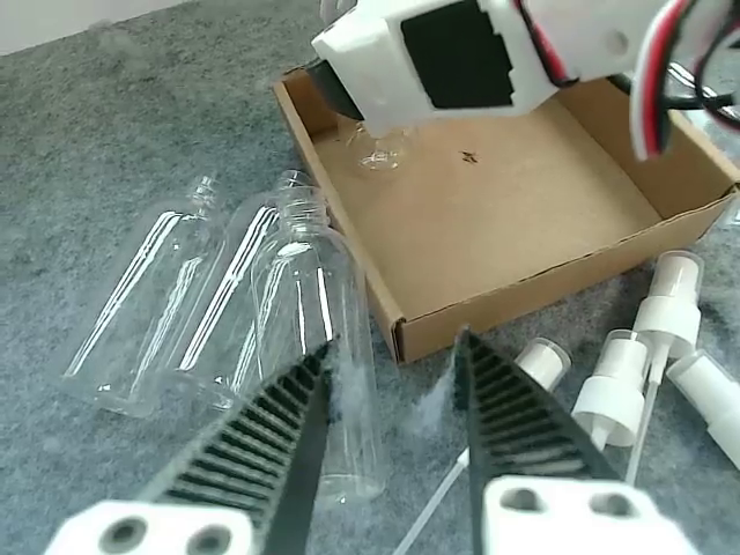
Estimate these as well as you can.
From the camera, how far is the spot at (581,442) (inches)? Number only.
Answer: 3.7
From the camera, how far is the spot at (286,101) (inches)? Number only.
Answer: 10.1
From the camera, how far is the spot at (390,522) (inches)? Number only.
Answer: 7.5
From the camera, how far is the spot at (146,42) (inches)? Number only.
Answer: 14.1
